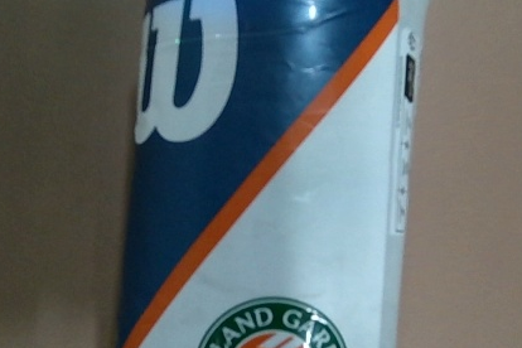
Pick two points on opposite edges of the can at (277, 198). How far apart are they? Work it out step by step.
Physical size ~ 6.1 cm
Opposite edges: (131, 186), (405, 210)
Size in pixels = sqrt((405 - 131)**2 + (210 - 186)**2) = 275 px
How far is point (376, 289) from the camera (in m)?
0.10
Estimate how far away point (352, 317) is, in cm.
9.9
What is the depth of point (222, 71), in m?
0.10
